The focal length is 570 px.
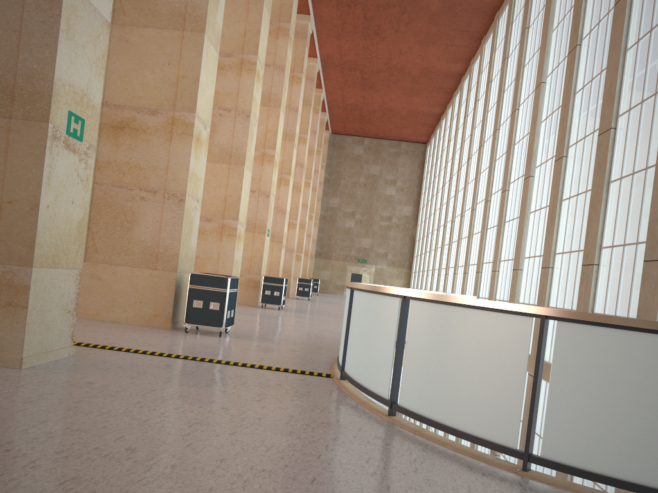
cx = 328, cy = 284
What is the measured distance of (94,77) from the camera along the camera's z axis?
30.1ft

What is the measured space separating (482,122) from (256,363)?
25012 mm

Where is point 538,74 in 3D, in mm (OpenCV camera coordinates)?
(7987, -8012, 21714)

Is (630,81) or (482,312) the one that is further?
(630,81)

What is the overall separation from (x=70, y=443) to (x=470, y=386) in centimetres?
427

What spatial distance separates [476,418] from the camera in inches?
256

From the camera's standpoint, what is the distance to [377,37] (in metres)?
36.2

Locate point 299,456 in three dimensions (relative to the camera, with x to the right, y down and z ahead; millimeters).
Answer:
(-298, 1728, 5673)

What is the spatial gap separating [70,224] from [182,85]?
23.1 ft

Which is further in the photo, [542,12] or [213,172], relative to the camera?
[542,12]

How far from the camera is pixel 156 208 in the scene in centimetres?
1470

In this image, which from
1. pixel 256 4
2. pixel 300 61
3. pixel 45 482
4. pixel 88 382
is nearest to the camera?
pixel 45 482

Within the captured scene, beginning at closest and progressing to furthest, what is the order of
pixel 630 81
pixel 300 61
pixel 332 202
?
1. pixel 630 81
2. pixel 300 61
3. pixel 332 202

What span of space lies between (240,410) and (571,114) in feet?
50.2

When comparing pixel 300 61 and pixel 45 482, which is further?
pixel 300 61

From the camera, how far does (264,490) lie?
4.71 m

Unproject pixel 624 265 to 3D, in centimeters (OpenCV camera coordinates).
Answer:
(685, -42, 1317)

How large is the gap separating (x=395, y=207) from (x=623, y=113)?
1873 inches

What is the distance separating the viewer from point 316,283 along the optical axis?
5314 cm

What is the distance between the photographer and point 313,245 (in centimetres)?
6075

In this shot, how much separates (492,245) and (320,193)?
36187 mm

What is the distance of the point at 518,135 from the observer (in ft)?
78.8

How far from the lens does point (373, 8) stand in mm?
32435
